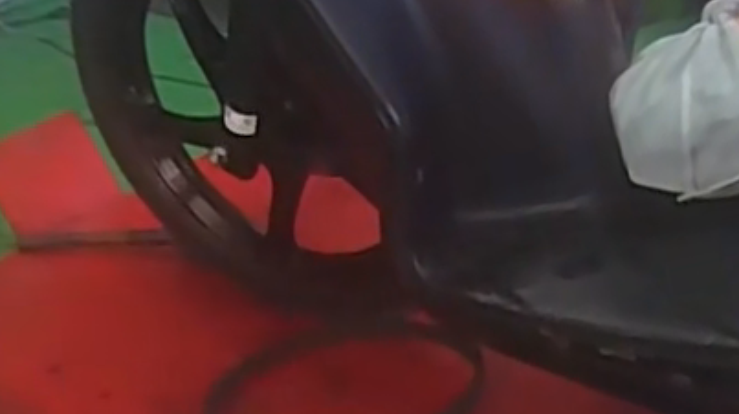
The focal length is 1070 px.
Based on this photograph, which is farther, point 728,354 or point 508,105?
point 508,105

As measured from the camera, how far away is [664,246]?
2.367 feet

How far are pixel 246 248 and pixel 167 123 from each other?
0.155m

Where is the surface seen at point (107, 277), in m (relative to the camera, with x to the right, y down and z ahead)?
(-0.296, 0.082, 1.250)

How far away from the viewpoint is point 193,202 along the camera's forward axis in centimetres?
119.7

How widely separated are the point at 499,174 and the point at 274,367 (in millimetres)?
357

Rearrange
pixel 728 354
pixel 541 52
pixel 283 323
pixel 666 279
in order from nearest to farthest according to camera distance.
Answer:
pixel 728 354 → pixel 666 279 → pixel 541 52 → pixel 283 323

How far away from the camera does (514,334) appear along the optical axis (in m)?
0.710

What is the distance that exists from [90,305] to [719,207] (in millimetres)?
724

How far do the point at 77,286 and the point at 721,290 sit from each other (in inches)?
31.74

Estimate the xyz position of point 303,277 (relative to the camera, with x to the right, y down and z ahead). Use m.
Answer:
(-0.069, 0.076, 1.145)

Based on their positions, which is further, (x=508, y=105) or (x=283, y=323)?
(x=283, y=323)

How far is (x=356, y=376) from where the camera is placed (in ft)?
3.486

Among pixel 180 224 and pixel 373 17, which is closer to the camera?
pixel 373 17

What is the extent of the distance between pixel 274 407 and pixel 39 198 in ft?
1.774

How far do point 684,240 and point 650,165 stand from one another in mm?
59

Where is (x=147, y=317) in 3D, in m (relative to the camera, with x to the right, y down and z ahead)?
(-0.237, 0.121, 1.174)

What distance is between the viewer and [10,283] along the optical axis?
4.125 ft

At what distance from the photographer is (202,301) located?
3.870 feet

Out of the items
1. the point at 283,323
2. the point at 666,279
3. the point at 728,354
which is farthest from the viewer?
the point at 283,323

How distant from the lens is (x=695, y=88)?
0.722 meters

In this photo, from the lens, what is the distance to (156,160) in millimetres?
1191

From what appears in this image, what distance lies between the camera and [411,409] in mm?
1048
